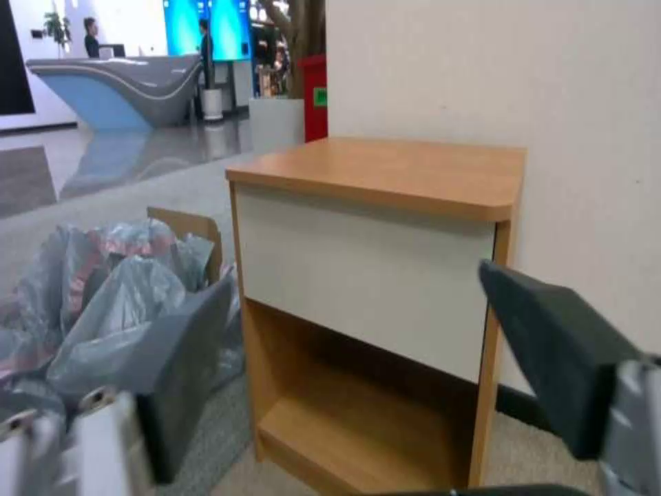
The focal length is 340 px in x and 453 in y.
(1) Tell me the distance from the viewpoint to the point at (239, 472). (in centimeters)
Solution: about 63.7 centimeters
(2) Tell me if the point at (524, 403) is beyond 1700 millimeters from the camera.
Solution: no
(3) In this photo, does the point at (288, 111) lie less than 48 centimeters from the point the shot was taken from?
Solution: no
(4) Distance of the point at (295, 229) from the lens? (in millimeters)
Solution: about 467 millimeters
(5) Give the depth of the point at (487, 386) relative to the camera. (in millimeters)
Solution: about 384 millimeters
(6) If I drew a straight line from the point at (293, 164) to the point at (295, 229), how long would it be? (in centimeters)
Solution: about 8.7 centimeters
